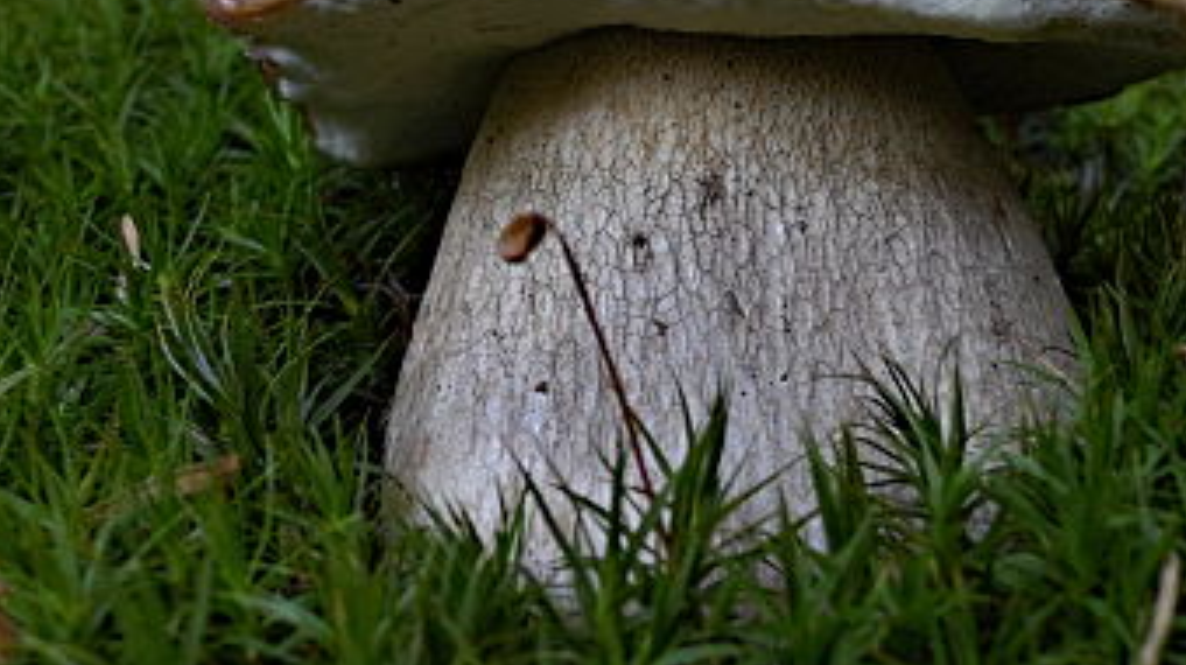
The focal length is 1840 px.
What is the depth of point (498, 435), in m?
0.22
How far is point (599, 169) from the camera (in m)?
0.23
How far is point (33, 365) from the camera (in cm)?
22.7
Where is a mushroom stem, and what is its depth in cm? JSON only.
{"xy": [718, 267], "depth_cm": 22.6}
